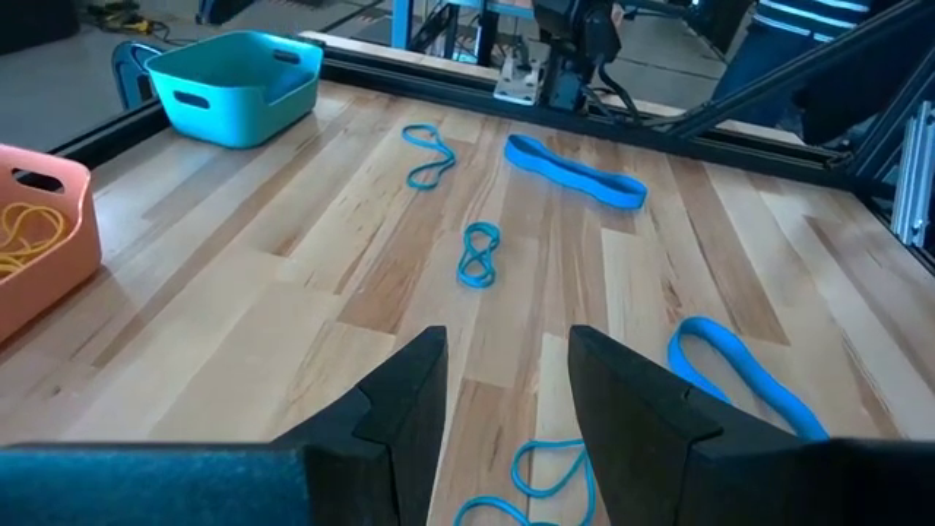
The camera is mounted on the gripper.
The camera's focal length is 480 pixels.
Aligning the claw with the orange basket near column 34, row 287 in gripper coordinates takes 23.3 centimeters left and 3.6 centimeters down.
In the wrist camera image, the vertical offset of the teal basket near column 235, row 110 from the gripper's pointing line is 4.5 centimeters up.
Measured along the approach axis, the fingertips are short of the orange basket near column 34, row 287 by 12.4 centimeters.
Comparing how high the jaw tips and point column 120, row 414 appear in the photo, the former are higher.
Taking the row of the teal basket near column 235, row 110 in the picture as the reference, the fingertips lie below it.
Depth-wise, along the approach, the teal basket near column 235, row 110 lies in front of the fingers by 31.3 centimeters.
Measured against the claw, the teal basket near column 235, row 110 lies left.
